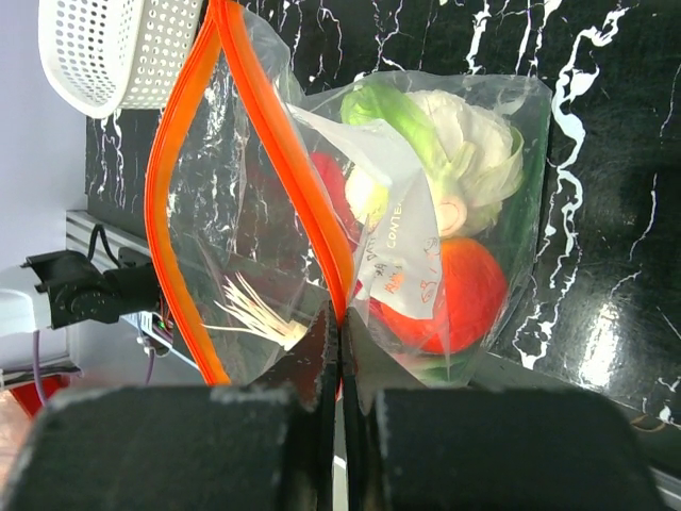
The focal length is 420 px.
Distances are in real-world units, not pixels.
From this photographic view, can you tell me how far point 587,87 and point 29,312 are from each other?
54.7 centimetres

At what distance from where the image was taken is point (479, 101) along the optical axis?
0.30 m

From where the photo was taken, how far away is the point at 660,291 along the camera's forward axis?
0.26m

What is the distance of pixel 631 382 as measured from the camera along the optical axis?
0.886 feet

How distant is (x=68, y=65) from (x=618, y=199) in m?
0.66

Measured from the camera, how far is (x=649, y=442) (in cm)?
27.1

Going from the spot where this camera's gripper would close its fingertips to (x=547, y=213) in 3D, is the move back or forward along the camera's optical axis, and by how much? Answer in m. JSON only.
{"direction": "forward", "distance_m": 0.141}

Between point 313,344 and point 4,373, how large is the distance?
2.873ft

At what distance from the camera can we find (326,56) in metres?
0.39

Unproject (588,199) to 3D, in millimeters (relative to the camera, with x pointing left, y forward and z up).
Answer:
(-162, 275, 40)

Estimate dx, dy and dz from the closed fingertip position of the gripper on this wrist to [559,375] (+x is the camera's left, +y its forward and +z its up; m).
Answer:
(-0.155, 0.147, -0.063)

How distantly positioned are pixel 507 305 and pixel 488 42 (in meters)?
0.19

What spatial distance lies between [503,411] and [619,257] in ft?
0.94

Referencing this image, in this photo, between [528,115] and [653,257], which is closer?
[653,257]

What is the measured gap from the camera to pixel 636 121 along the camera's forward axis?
25.5 centimetres

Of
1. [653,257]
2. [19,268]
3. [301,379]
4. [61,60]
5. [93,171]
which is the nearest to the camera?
[301,379]

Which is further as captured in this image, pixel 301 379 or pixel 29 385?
pixel 29 385

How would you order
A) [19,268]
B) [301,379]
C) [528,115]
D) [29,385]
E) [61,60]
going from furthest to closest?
[29,385]
[61,60]
[19,268]
[528,115]
[301,379]

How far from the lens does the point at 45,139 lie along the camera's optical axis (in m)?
0.69

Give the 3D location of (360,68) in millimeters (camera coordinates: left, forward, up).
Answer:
(-14, 366, 169)

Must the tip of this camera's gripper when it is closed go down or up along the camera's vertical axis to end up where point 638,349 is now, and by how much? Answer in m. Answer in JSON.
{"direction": "down", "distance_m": 0.038}

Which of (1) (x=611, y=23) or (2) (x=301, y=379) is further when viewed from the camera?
(1) (x=611, y=23)

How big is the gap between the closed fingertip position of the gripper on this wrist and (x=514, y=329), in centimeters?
21.0

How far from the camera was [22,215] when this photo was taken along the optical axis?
2.296 feet

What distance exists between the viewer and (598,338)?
279mm

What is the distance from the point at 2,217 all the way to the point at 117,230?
210mm

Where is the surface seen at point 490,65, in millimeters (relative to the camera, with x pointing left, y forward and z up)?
(-106, 303, 142)
